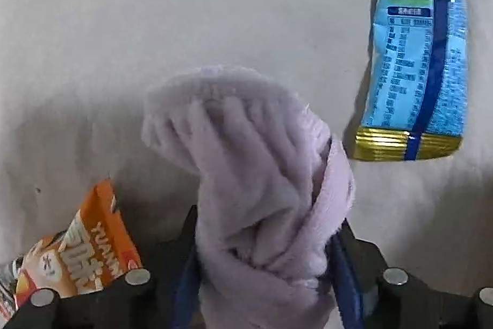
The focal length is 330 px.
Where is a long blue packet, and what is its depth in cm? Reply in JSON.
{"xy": [417, 3], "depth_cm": 11.5}
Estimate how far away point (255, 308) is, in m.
0.08
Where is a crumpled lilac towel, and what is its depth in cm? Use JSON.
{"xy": [255, 191], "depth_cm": 8.4}
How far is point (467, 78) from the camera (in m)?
0.12
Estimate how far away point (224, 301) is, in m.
0.09
